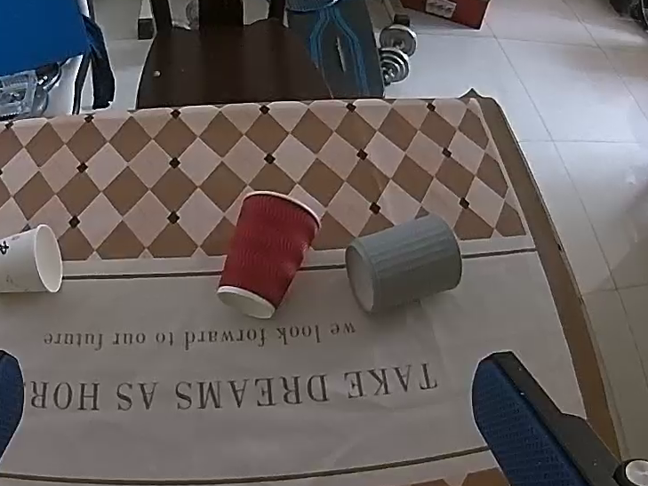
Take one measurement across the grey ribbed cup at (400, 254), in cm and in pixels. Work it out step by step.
Real size ≈ 7.7 cm
Edges: (392, 227), (415, 299)
Apparent size = √((415 − 392)² + (299 − 227)²) = 76 px
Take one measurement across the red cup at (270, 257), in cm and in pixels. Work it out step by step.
Real size ≈ 7.4 cm
Edges: (231, 238), (297, 271)
Apparent size = √((297 − 231)² + (271 − 238)²) = 74 px
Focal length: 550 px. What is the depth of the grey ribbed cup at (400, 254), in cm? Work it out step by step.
Distance from the camera = focal length × real size ÷ apparent size = 550 × 7.7 ÷ 76 = 55.7 cm
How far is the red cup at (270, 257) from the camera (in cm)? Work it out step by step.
Distance from the camera = focal length × real size ÷ apparent size = 550 × 7.4 ÷ 74 = 55.0 cm
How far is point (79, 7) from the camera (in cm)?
119.8
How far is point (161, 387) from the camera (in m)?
0.517
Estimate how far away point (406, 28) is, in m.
1.837
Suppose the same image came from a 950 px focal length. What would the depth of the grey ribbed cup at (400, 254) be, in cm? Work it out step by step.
Distance from the camera = focal length × real size ÷ apparent size = 950 × 7.7 ÷ 76 = 96.2 cm
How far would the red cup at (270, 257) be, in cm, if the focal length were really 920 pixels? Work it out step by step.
Distance from the camera = focal length × real size ÷ apparent size = 920 × 7.4 ÷ 74 = 92.0 cm
